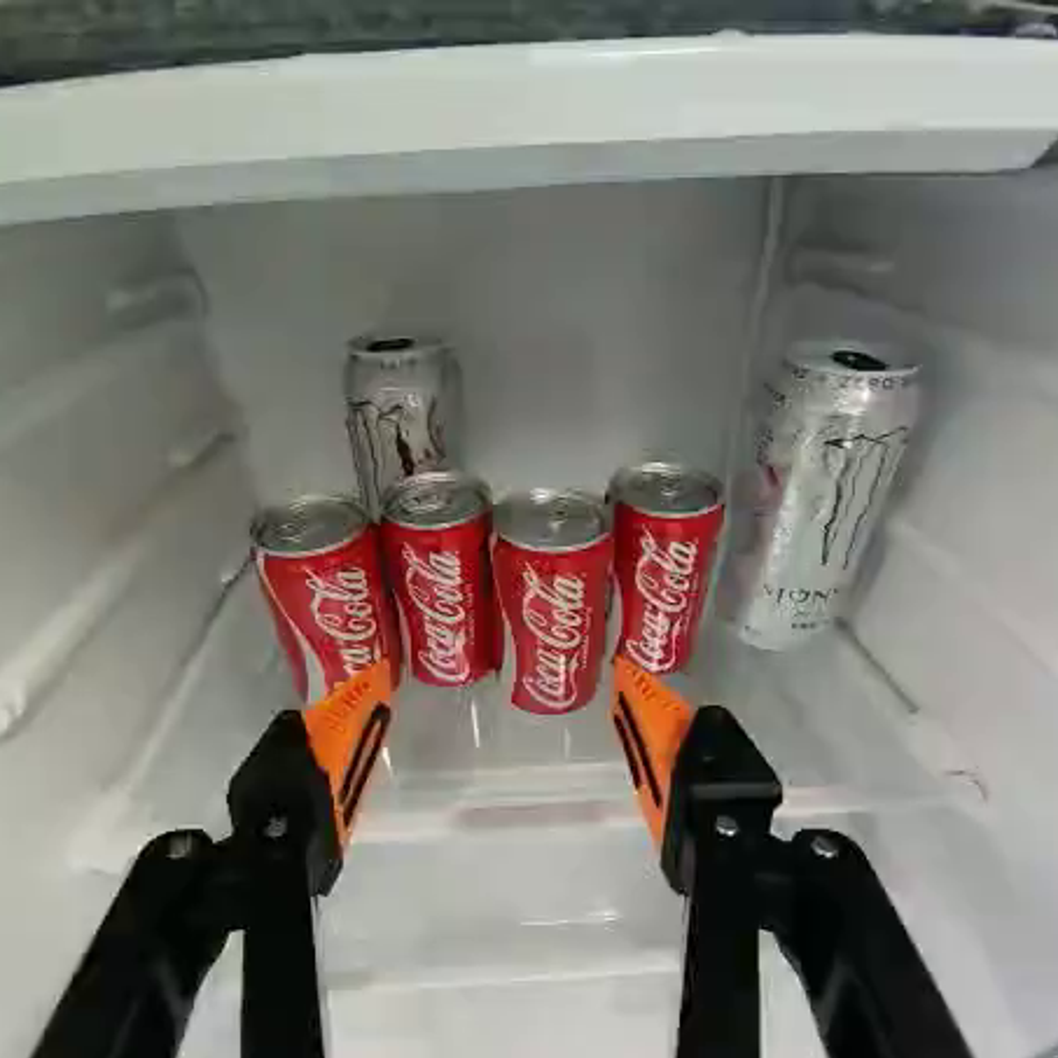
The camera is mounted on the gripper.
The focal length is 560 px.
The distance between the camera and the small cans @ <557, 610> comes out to 24.2 cm.
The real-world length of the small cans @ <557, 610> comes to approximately 10.9 cm.
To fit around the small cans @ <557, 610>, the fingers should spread 4.9 cm.
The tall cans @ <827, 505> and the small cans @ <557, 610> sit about 13.5 cm from each other.
